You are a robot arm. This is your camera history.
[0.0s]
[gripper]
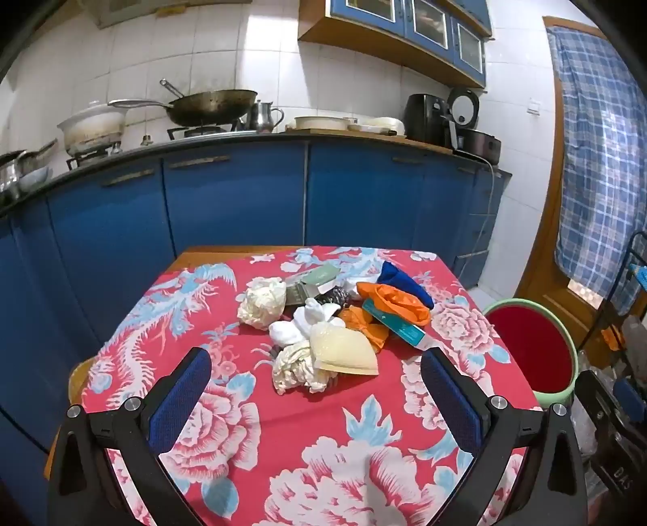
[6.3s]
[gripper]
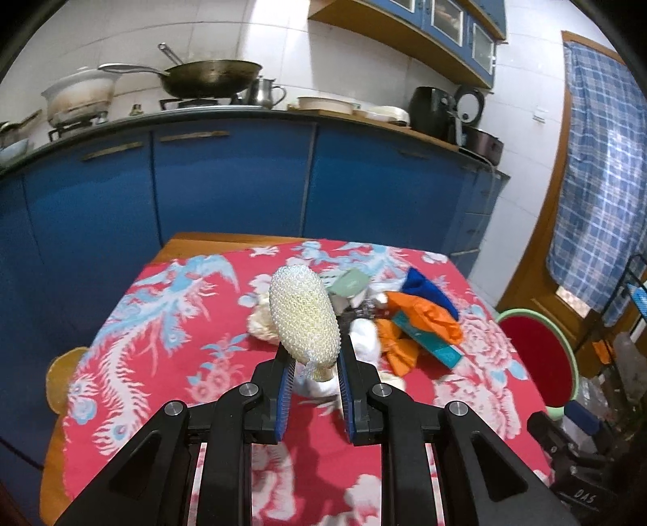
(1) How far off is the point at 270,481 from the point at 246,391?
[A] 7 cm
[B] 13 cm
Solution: [B]
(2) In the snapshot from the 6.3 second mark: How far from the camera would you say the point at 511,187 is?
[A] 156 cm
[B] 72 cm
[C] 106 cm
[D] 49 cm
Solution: [C]
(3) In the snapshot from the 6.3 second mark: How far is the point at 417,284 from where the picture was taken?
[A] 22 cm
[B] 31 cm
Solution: [B]
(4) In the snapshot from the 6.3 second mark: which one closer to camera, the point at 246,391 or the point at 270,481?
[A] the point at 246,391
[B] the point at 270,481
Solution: [A]
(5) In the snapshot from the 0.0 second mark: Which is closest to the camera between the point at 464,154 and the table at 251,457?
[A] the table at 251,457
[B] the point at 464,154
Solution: [A]
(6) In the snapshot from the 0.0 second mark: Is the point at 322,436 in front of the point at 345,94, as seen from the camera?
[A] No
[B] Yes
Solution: [B]
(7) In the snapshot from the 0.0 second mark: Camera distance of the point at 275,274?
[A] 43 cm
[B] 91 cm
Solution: [A]
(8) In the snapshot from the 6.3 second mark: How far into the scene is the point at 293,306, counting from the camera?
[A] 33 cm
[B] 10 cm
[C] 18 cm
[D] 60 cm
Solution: [B]
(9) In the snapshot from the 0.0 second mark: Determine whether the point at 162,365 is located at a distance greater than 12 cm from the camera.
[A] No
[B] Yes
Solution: [B]
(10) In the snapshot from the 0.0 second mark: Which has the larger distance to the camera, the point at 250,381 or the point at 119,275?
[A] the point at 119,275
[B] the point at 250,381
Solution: [A]
